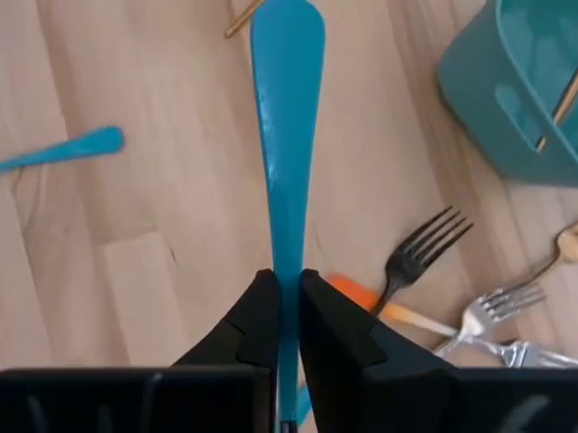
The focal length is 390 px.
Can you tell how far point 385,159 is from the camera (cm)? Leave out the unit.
29.4
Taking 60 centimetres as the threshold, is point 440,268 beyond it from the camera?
No
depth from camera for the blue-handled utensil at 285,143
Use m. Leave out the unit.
0.105
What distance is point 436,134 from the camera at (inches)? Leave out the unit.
11.8
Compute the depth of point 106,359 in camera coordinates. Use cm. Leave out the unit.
25.4
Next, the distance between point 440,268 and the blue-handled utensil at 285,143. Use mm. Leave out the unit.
225
